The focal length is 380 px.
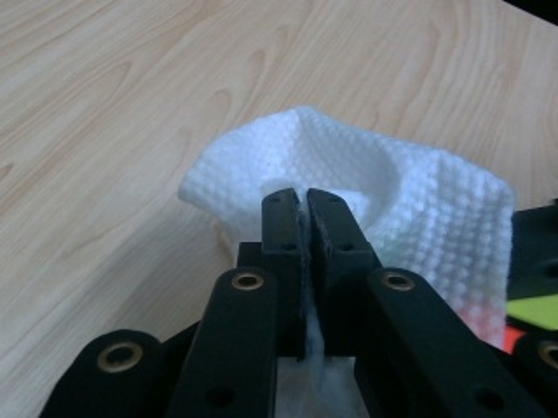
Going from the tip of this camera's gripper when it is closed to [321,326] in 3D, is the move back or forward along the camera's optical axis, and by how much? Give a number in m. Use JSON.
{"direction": "back", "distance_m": 0.034}

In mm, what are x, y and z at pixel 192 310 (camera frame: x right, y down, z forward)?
(-41, 48, 178)

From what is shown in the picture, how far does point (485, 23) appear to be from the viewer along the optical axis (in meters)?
0.35

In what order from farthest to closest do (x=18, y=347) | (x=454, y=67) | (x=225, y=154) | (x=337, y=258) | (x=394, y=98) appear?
(x=454, y=67) > (x=394, y=98) > (x=18, y=347) > (x=225, y=154) > (x=337, y=258)

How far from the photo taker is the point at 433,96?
284 millimetres

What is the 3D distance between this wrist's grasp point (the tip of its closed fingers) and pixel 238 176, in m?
0.03

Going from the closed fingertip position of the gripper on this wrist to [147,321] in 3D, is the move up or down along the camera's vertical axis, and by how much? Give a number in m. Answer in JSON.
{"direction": "down", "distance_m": 0.044}

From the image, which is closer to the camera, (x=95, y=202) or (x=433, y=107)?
(x=95, y=202)

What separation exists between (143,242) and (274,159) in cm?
8.7

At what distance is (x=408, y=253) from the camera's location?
0.364 ft

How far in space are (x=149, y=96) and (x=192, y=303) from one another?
134mm

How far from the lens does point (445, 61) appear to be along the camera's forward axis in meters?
0.31

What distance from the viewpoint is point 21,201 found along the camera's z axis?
0.611ft

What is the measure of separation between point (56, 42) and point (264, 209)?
22.7cm

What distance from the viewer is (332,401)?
0.08m

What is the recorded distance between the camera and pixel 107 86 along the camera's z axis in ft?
0.76

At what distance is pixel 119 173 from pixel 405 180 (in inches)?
6.05

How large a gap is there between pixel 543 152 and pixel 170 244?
26.7 centimetres

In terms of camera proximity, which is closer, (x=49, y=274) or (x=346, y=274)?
(x=346, y=274)

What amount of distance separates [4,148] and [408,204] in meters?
0.21

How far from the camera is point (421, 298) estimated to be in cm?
6.8

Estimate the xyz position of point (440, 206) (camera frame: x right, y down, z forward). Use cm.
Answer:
(5.0, -0.1, 11.9)

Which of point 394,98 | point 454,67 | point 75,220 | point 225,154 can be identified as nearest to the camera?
point 225,154

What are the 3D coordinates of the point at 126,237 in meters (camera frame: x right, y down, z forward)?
(-0.077, 0.015, 0.188)

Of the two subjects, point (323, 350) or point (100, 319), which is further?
point (100, 319)

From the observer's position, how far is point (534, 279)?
5.75 inches

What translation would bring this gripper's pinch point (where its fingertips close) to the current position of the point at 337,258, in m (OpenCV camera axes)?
(0.006, 0.002, -0.036)
